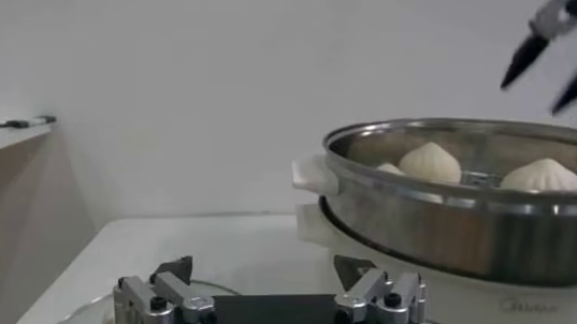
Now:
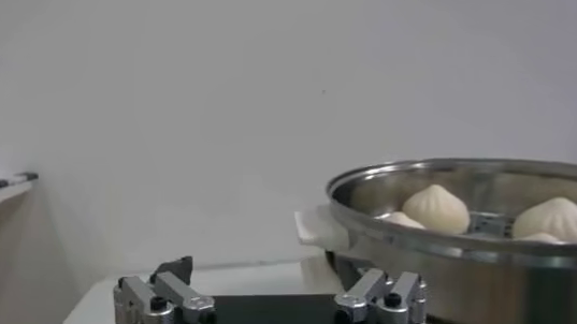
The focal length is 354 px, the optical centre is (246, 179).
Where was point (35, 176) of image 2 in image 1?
[54, 119]
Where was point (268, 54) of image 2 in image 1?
[280, 6]
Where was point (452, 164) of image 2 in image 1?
[449, 124]
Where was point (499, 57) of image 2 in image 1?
[517, 18]
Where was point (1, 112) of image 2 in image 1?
[20, 55]
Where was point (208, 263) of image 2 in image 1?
[212, 211]
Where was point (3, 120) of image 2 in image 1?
[22, 63]
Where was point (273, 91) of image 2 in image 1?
[284, 45]
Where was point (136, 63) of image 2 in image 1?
[150, 11]
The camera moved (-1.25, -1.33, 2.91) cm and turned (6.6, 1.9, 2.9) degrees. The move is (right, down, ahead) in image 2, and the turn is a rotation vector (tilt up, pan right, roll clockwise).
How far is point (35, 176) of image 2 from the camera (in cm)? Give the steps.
Same point in image 1: (54, 119)
Lens distortion: small
Corrected for the turn = (54, 119) rotated by (-6.6, -1.9, -2.9) degrees = (39, 170)
Shift in y = 170 − 176 = -6 px, too small to triangulate
Estimated depth ≈ 66.4 cm
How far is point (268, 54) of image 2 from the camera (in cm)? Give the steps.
Same point in image 1: (280, 6)
Lens distortion: small
Corrected for the turn = (280, 6) rotated by (-6.6, -1.9, -2.9) degrees = (259, 53)
Shift in x = 259 − 268 = -9 px, too small to triangulate
Estimated depth ≈ 61.6 cm
